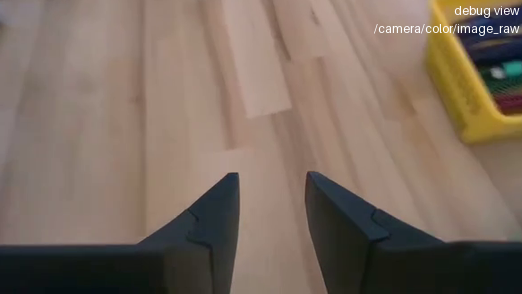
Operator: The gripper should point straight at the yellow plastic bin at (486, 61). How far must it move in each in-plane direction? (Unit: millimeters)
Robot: You point straight at the yellow plastic bin at (486, 61) after moving 166 mm to the right and 31 mm up.
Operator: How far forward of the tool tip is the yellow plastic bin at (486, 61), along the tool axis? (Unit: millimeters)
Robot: To be level with the yellow plastic bin at (486, 61), the gripper must still advance 122 mm.
